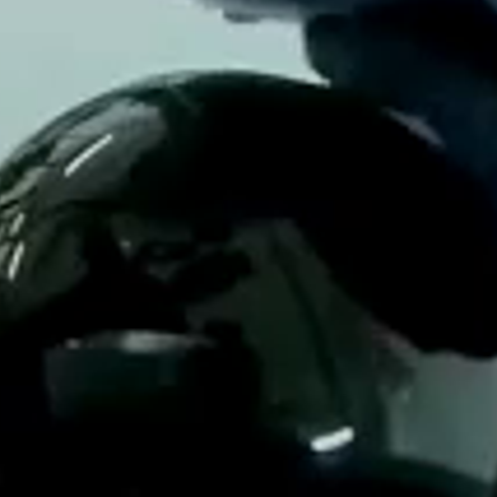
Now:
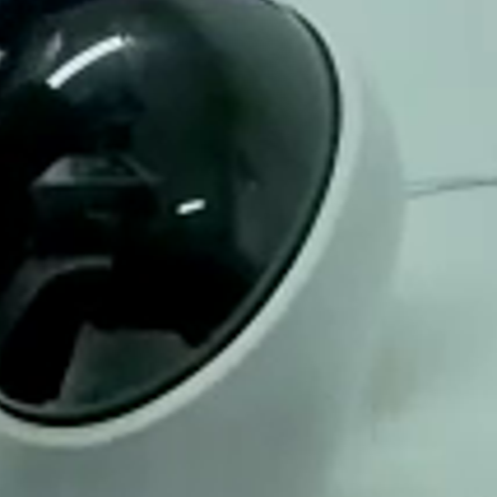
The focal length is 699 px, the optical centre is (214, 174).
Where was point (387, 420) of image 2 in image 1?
hidden
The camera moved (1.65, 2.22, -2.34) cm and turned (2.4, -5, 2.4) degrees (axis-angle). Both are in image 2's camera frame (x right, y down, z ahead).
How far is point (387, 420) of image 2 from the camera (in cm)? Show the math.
Same point in image 1: hidden, so can't triangulate
Depth by eye ≈ 16.9 cm
